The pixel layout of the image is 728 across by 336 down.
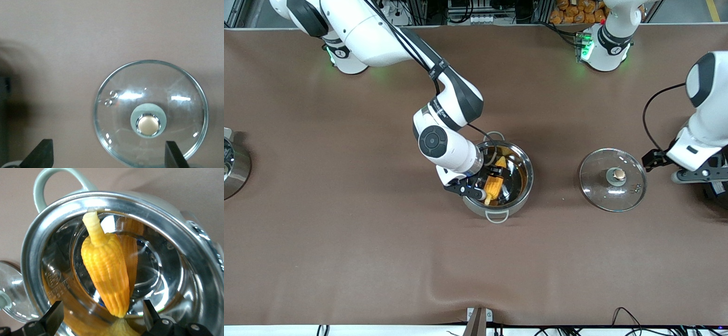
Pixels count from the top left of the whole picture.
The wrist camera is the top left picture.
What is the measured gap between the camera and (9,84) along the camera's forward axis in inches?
17.21

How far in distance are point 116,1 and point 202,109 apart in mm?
287

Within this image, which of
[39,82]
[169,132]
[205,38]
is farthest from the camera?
[39,82]

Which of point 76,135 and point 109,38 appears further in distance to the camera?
point 76,135

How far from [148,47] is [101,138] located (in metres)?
0.225

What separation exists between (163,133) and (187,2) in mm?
276

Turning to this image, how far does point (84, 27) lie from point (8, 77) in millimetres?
209

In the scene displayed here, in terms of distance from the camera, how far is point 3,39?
1.445 ft

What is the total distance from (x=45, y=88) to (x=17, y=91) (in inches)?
2.71

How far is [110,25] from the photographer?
1.303 ft

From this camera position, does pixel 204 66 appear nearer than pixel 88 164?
Yes

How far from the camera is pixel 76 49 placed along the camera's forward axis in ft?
1.364

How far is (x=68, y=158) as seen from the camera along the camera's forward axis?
45.2cm

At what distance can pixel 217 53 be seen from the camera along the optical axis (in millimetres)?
369

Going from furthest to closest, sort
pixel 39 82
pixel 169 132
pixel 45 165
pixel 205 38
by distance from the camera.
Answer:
pixel 39 82 > pixel 169 132 > pixel 205 38 > pixel 45 165

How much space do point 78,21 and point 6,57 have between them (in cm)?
18.8

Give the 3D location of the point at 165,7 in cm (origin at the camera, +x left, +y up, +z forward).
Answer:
(-10.9, 15.4, 37.4)

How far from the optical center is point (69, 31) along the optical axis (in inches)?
16.28

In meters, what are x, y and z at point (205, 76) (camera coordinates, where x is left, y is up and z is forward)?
(-0.191, 0.017, 0.378)

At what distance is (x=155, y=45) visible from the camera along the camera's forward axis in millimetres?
387

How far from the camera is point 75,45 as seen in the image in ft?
1.362

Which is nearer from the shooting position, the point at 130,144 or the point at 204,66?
the point at 204,66

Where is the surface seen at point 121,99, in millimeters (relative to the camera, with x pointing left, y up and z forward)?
(-20, -34, 413)
